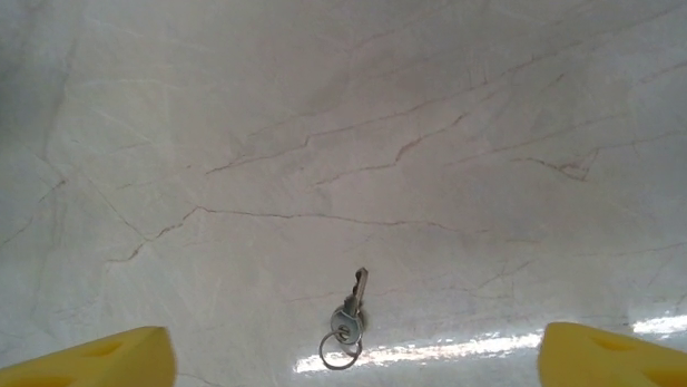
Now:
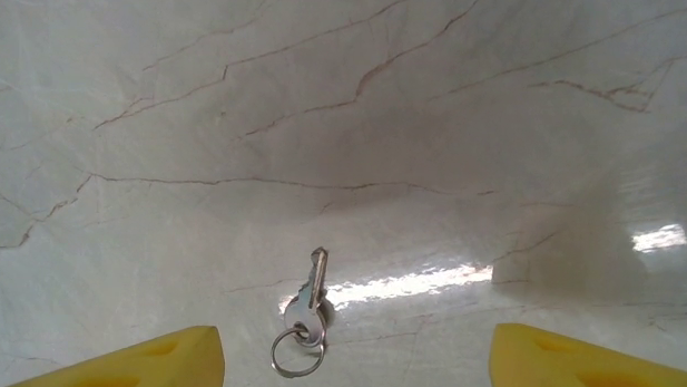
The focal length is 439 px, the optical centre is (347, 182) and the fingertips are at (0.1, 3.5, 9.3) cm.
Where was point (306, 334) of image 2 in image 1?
[347, 336]
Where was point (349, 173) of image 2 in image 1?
[387, 213]
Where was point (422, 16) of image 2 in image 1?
[441, 112]
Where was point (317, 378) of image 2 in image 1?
[351, 375]
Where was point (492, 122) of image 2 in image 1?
[486, 182]
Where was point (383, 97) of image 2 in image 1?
[414, 163]
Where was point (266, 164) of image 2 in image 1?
[329, 205]
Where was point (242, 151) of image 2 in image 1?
[312, 195]
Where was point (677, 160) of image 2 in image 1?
[607, 213]
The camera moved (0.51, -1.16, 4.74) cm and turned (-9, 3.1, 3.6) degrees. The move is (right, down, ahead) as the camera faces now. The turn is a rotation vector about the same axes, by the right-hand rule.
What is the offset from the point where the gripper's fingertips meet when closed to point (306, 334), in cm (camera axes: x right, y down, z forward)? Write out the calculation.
In image 1: (347, 336)
Lens distortion: small
Corrected for the turn = (347, 336) rotated by (9, -3.1, -3.6) degrees = (331, 263)
Parallax in y = 263 - 334 = -71 px
Pixels from centre = 263 - 182 = 81 px
Depth = (focal length · move down - pixels from centre · move ahead) / parallax = (439 · (-1.16) - 81 · 4.74) / (-71) = (-509.24 - 383.94) / (-71) = -893.18 / (-71) = 12.6 cm
Right of the camera = (x - centre x) · depth / focal length = (306 - 347) · 12.6 / 439 = -1.2 cm
Down from the camera = (y - centre y) · depth / focal length = (334 - 182) · 12.6 / 439 = 4.4 cm
From the fingertips = (right, down, depth) - fingertips = (-1.2, 4.4, 12.6) - (0.1, 3.5, 9.3) = (-1.3, 0.9, 3.3) cm
If I closed now, would that point be between the fingertips? no
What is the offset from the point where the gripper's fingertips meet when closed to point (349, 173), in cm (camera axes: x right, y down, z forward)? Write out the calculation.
In image 1: (387, 213)
Lens distortion: small
Corrected for the turn = (387, 213) rotated by (9, -3.1, -3.6) degrees = (363, 142)
Parallax in y = 142 - 173 = -31 px
Pixels from centre = 142 - 182 = -40 px
Depth = (focal length · move down - pixels from centre · move ahead) / parallax = (439 · (-1.16) - (-40) · 4.74) / (-31) = (-509.24 - (-189.6)) / (-31) = -319.64 / (-31) = 10.3 cm
Right of the camera = (x - centre x) · depth / focal length = (349 - 347) · 10.3 / 439 = 0.0 cm
Down from the camera = (y - centre y) · depth / focal length = (173 - 182) · 10.3 / 439 = -0.2 cm
From the fingertips = (right, down, depth) - fingertips = (0.0, -0.2, 10.3) - (0.1, 3.5, 9.3) = (-0.1, -3.7, 1.0) cm
If I closed now, would that point be between the fingertips? no
